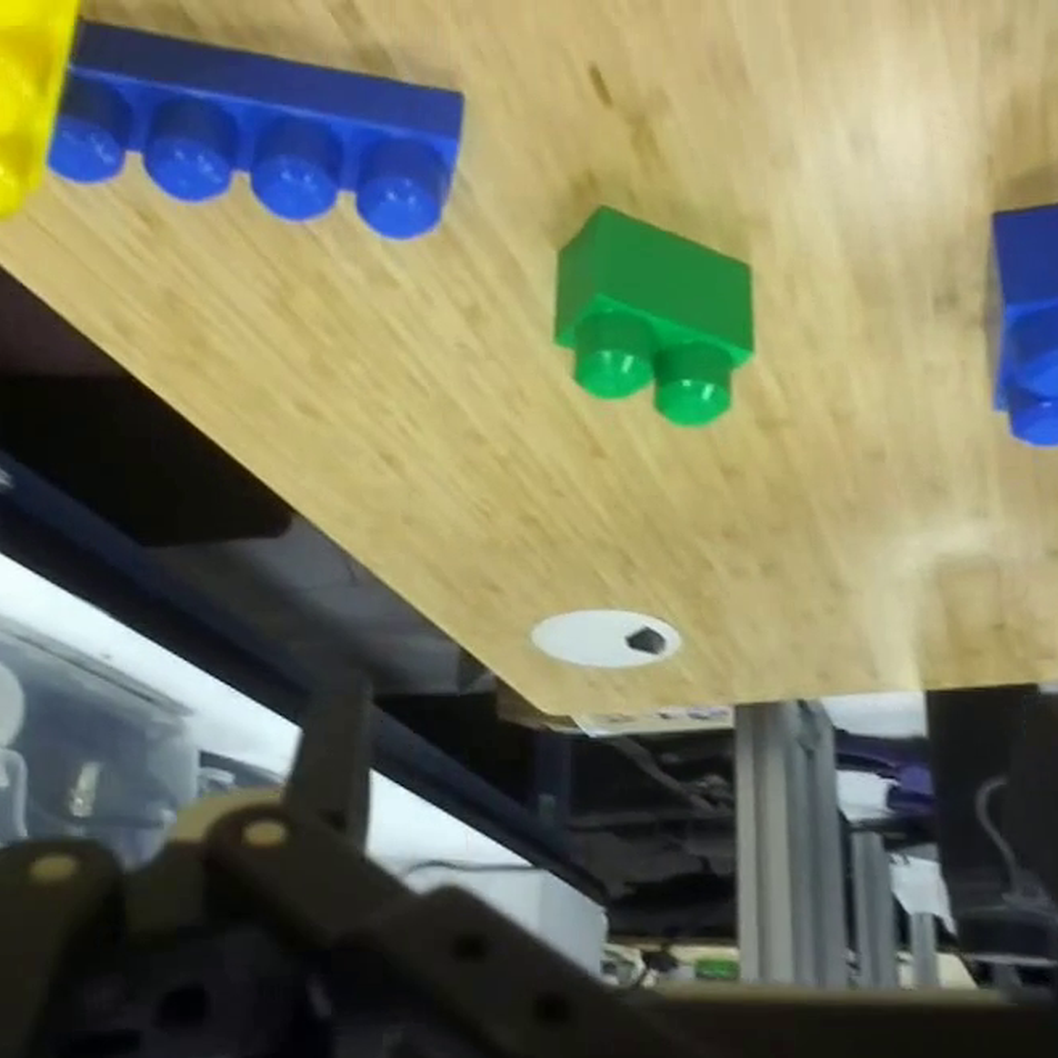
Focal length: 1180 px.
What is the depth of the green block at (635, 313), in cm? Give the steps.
Physical span ≈ 7.0 cm
Opposite edges: (559, 283), (747, 359)
Span in pixels = √((747 − 559)² + (359 − 283)²) = 203 px
Distance from the camera = focal length × physical span / span in pixels = 1180 × 7.0 / 203 = 40.7 cm
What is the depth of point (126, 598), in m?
0.721
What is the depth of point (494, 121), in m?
0.371
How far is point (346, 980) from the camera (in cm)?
9.4
